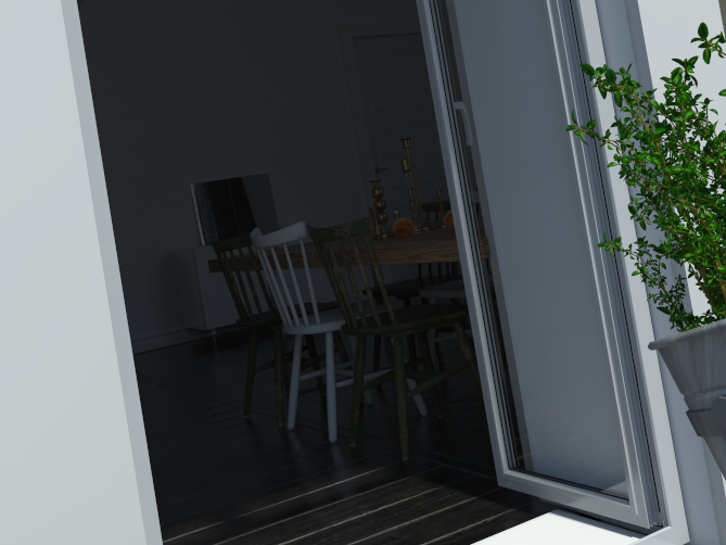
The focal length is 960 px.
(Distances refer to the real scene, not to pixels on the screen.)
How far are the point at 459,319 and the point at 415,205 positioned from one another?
2.08 feet

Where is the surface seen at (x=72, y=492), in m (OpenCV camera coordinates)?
(-0.42, 0.31, 1.42)

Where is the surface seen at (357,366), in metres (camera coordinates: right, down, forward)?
(-0.02, 0.34, 3.57)

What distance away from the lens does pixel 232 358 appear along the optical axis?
6354mm

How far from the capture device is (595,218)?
7.09 ft

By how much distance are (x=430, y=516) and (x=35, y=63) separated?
1765 mm

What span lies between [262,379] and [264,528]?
2.54m

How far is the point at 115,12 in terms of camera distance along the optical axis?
745cm

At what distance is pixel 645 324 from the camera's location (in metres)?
2.14

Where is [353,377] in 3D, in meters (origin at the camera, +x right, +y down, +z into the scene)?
(-0.04, 0.42, 3.91)

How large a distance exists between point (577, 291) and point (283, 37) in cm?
919

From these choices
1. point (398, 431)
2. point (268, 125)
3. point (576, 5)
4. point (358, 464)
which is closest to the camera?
point (576, 5)

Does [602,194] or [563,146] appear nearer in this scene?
[602,194]

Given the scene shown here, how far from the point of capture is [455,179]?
259cm

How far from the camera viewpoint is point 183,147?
304 inches

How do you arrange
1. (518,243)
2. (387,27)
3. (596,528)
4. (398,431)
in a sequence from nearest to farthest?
(596,528), (398,431), (387,27), (518,243)

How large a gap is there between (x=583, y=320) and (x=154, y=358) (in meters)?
10.2

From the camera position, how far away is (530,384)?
49.3 feet

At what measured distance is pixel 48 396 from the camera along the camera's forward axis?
1400 millimetres

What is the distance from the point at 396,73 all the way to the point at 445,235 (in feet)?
18.6

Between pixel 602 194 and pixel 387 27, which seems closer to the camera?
pixel 602 194

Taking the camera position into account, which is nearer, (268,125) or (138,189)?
(138,189)

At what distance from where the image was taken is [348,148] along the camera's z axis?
27.8 ft
